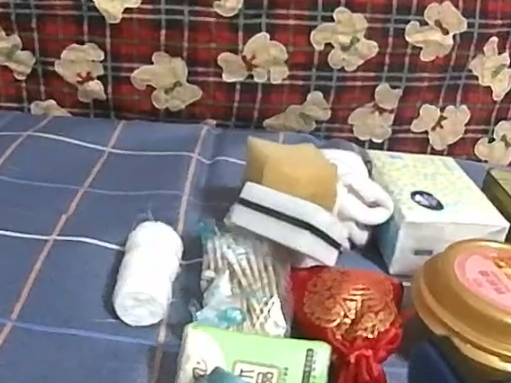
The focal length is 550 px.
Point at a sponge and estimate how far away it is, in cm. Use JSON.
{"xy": [290, 168], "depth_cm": 36.5}
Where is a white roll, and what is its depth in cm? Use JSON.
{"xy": [147, 271], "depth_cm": 32.0}
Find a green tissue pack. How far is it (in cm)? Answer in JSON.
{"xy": [267, 370], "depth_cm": 23.4}
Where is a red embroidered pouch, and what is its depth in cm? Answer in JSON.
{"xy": [348, 316], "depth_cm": 29.4}
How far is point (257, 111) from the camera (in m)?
0.615
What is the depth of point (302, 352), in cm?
23.7
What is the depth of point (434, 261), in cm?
31.5
